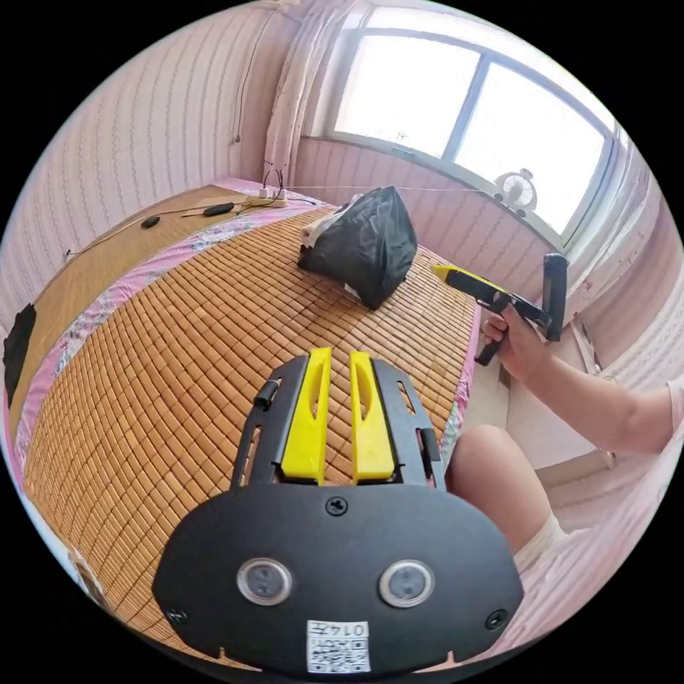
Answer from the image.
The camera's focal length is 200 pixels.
Give a pixel on a bamboo mat, and its distance along the optical axis in inches.
[179, 356], 13.4 in
camera to the point at [298, 276] distance pls
Give it in inches. Just the number.
22.2
Where in the image can you see the power strip?
[267, 201]
